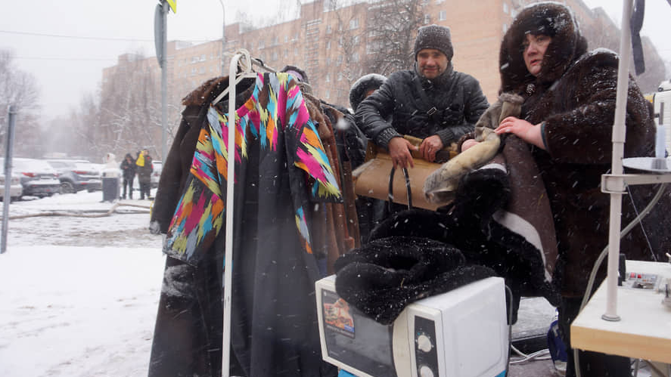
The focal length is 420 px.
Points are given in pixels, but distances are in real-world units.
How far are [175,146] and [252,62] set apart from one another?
2.03ft

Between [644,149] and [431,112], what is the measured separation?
3.79 feet

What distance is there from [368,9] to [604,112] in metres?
11.8

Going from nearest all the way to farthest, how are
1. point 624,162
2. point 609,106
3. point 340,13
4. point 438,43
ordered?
point 624,162, point 609,106, point 438,43, point 340,13

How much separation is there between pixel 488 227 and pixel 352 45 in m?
11.9

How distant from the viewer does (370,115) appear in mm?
2389

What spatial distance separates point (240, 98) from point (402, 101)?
0.94 metres

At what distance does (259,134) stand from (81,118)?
4424 centimetres

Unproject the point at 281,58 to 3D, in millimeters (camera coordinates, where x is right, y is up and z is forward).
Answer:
(-1724, 4136, 13383)

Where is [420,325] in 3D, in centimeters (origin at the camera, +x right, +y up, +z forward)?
(23, -37, 113)

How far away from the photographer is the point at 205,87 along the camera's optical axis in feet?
7.04

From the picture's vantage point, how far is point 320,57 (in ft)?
42.9

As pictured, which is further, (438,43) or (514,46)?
(438,43)

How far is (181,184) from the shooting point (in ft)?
7.32

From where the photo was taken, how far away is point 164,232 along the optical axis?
2247 mm

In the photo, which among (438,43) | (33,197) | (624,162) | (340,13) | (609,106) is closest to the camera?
(624,162)

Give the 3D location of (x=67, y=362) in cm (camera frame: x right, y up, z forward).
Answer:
(-180, -117, 285)

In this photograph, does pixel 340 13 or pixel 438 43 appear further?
pixel 340 13

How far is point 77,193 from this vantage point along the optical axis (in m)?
18.8

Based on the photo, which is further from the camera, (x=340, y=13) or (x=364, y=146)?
(x=340, y=13)

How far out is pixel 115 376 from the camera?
2.68 metres

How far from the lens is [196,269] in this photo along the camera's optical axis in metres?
2.19

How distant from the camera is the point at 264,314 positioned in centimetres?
191
